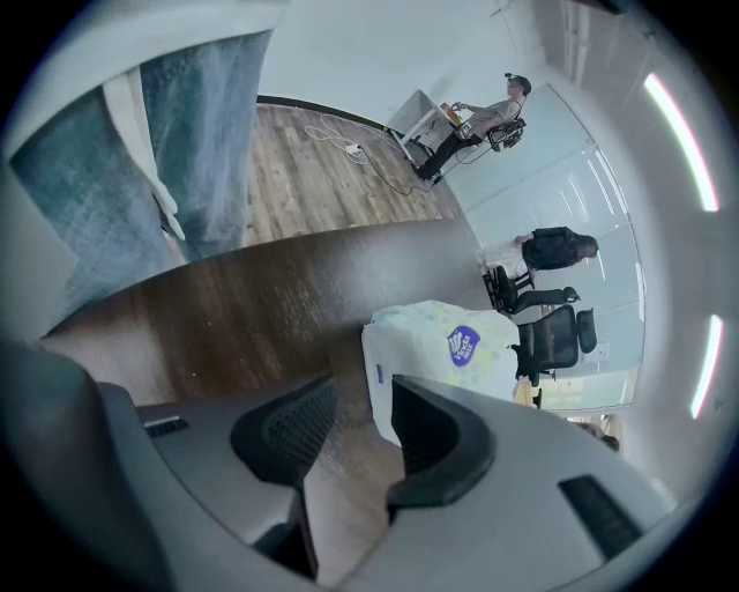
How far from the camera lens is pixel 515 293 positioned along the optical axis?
1663 mm

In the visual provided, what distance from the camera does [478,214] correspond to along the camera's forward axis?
2435mm

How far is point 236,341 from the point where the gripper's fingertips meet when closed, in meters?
0.132

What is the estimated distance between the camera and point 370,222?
51.25 inches

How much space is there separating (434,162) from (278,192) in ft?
6.065

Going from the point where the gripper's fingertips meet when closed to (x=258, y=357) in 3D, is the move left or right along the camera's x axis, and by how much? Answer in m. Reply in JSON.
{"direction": "left", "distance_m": 0.105}

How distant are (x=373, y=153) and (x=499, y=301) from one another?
2330 mm

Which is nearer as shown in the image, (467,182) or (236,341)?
(236,341)

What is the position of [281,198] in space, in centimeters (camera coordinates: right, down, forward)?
(-53.6, -58.1, 94.5)

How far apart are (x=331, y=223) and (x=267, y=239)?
0.433 metres

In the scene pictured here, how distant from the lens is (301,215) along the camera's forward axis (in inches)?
39.41

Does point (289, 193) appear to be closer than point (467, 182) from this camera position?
Yes

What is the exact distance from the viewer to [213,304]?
14.3cm

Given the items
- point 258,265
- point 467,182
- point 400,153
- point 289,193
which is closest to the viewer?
point 258,265

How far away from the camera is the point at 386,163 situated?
1.675 meters

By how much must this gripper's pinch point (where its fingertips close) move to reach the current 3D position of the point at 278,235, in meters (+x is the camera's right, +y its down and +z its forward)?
(-0.491, -0.371, 0.789)

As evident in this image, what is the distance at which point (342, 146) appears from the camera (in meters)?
1.372

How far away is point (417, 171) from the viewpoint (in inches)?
77.76

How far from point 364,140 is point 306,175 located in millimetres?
1073

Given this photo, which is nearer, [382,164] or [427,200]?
[382,164]

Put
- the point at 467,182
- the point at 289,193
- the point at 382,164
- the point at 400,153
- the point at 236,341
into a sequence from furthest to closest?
the point at 467,182
the point at 400,153
the point at 382,164
the point at 289,193
the point at 236,341

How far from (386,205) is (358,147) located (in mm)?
716

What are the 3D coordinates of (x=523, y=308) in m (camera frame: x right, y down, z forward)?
(1.737, 0.181, 1.559)

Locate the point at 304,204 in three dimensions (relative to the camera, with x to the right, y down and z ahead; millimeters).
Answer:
(-410, -569, 1027)

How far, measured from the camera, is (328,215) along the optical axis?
1109 mm

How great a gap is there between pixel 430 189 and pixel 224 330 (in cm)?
262.6
